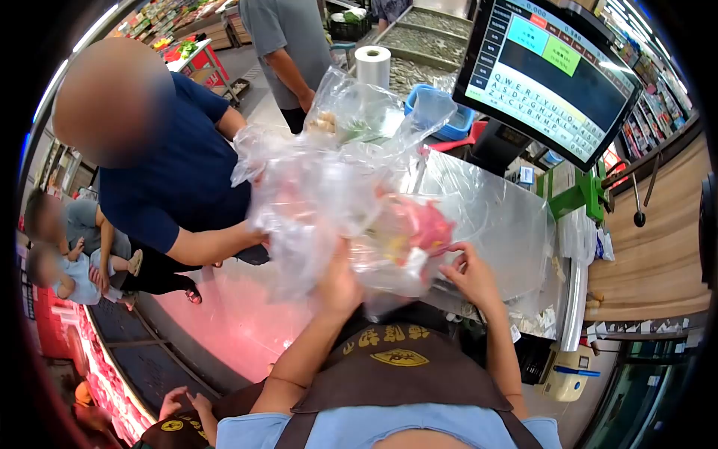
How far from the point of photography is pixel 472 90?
319 mm

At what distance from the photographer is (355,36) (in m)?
1.88

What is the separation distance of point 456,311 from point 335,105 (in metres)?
0.61

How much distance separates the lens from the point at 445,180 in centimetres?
49.4

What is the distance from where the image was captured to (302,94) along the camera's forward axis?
81.1cm

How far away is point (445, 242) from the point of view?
38.1cm

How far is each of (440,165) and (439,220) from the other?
18.9 cm

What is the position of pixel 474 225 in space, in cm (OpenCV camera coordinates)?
(23.6, -1.2, 46.5)

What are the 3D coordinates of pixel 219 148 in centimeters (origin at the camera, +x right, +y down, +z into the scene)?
(-35.3, -19.8, 44.1)

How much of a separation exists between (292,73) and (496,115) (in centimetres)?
73.9

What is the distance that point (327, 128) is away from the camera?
0.61 meters

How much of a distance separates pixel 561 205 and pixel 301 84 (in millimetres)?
1029

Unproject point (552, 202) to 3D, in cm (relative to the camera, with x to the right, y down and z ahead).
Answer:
(55.5, -8.5, 51.8)

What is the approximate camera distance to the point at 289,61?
0.65 metres

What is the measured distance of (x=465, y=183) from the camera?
493mm

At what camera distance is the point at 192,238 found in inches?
15.58
